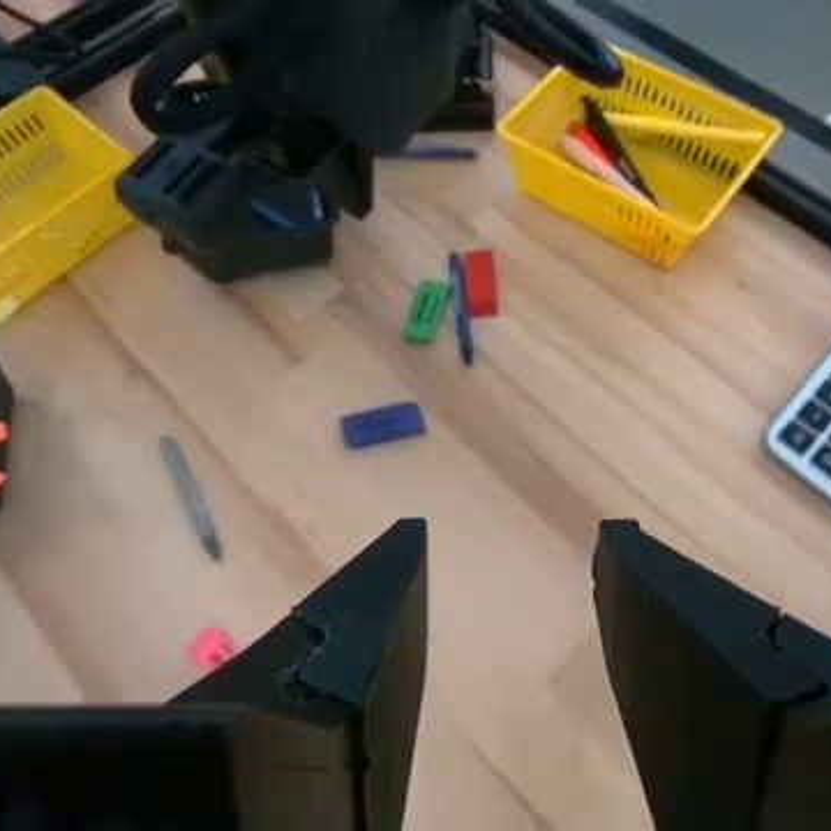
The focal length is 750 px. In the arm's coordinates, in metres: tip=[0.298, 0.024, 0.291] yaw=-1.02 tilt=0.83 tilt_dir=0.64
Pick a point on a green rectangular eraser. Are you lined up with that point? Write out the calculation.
Green rectangular eraser: at (432, 298)
Spot straight below the gripper: (525, 726)
Gap right in the picture ≈ -0.050 m
Gap up in the picture ≈ 0.263 m
Picture right, in the arm's axes = (cos(yaw), sin(yaw)) = (cos(-1.02), sin(-1.02)) = (0.523, -0.852)
Picture up, in the arm's axes = (-sin(yaw), cos(yaw)) = (0.852, 0.523)
Move = gap right × picture right + gap up × picture up = -0.050 × (0.523, -0.852) + 0.263 × (0.852, 0.523) = (0.198, 0.180) m
Goal = tip + move = (0.298, 0.024) + (0.198, 0.180) = (0.496, 0.204) m
Length of the move = √(0.198² + 0.180²) = 0.268 m
Lined up (within 0.02 m)? 0.268 ≥ 0.02, so no
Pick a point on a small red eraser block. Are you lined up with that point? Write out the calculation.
Small red eraser block: at (483, 301)
Spot straight below the gripper: (525, 726)
Gap right in the picture ≈ -0.016 m
Gap up in the picture ≈ 0.260 m
Picture right, in the arm's axes = (cos(yaw), sin(yaw)) = (cos(-1.02), sin(-1.02)) = (0.523, -0.852)
Picture up, in the arm's axes = (-sin(yaw), cos(yaw)) = (0.852, 0.523)
Move = gap right × picture right + gap up × picture up = -0.016 × (0.523, -0.852) + 0.260 × (0.852, 0.523) = (0.213, 0.150) m
Goal = tip + move = (0.298, 0.024) + (0.213, 0.150) = (0.511, 0.174) m
Length of the move = √(0.213² + 0.150²) = 0.261 m
Lined up (within 0.02 m)? 0.261 ≥ 0.02, so no
